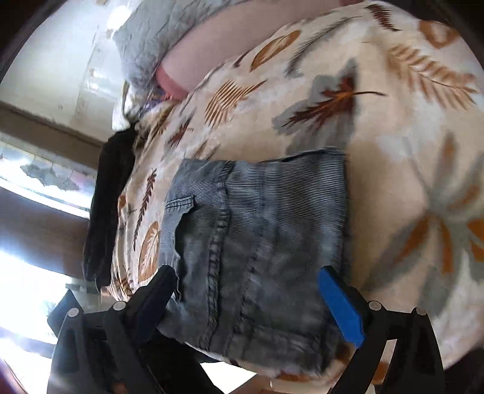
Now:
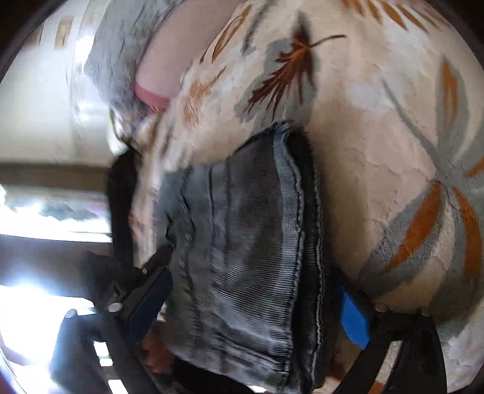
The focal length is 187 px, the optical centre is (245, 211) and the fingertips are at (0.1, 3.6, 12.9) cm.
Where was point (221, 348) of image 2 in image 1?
[249, 333]
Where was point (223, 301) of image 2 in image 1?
[261, 287]
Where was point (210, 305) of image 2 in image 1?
[243, 291]
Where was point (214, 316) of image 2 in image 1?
[246, 302]
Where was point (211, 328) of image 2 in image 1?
[235, 314]
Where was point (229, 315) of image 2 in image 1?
[265, 301]
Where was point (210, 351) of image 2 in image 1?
[234, 336]
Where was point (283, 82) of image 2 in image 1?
[326, 114]
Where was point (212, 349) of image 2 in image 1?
[237, 334]
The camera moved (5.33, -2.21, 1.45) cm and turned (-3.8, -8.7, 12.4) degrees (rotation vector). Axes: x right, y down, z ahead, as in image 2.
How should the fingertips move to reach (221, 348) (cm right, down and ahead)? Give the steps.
In image 1: (249, 333)
Lens distortion: too large to triangulate
Estimated depth ≈ 12.0 cm
Right of the camera ≈ -1.9 cm
Down from the camera ≈ 11.0 cm
From the fingertips = (right, down, depth) − fingertips = (-1.9, 11.0, 12.0) − (0.1, 3.6, 12.9) = (-2.0, 7.4, -0.9) cm
Between the fingers? no
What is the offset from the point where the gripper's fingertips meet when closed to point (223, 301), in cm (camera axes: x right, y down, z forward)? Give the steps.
In image 1: (261, 287)
Lens distortion: small
Without the rotation = (261, 287) rotated by (3.8, 8.7, -12.4) degrees = (304, 267)
Shift in x = 304 − 223 = 81 px
Pixels from centre = 304 − 245 = 59 px
Depth = (focal length × move right − pixels from centre × move ahead) / shift = (187 × 5.33 − 59 × 1.45) / 81 = (996.71 − 85.55) / 81 = 911.16 / 81 = 11.2 cm
Right of the camera ≈ -1.5 cm
Down from the camera ≈ 5.9 cm
From the fingertips = (right, down, depth) − fingertips = (-1.5, 5.9, 11.2) − (0.1, 3.6, 12.9) = (-1.6, 2.3, -1.7) cm
Between the fingers? no
